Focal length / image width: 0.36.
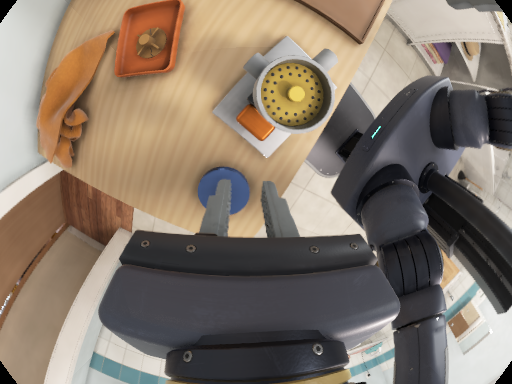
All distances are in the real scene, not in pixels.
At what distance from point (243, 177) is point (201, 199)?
8.0 centimetres

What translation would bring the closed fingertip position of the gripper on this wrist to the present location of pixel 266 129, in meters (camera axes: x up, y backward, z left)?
(0.077, -0.059, -0.022)

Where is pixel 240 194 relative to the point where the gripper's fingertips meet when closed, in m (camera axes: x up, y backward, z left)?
(-0.006, -0.136, 0.017)

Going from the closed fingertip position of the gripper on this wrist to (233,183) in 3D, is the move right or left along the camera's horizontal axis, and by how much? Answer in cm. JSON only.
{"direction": "left", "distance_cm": 2.7}

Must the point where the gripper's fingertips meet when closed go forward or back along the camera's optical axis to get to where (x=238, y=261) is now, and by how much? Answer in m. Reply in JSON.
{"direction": "back", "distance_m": 0.099}

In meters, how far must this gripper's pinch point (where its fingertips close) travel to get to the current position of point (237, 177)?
0.125

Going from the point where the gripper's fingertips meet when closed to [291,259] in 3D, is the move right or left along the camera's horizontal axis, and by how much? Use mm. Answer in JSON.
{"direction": "right", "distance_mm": 22}

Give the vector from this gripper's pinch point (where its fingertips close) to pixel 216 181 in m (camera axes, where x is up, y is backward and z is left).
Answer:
(0.015, -0.122, 0.053)

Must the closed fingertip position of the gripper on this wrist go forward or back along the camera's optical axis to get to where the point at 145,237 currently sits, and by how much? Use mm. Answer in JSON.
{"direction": "back", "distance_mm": 95}

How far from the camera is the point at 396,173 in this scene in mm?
288

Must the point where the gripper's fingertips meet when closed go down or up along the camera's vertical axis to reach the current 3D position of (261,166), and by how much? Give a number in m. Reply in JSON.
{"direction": "up", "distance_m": 0.039}

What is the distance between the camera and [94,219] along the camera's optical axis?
126.8cm

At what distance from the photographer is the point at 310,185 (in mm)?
1255

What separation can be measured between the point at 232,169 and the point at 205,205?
0.257 feet

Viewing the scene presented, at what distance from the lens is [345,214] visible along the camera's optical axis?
1411 mm

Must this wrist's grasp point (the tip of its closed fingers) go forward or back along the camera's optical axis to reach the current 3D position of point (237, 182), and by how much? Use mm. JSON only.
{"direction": "forward", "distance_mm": 125}

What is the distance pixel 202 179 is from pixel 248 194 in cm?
7.8

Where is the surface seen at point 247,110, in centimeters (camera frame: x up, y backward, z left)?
(9.9, -21.0, 1.0)

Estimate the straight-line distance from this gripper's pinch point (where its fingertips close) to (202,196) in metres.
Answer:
0.155

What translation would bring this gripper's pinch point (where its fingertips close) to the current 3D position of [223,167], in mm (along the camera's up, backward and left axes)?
(37, -120, 42)
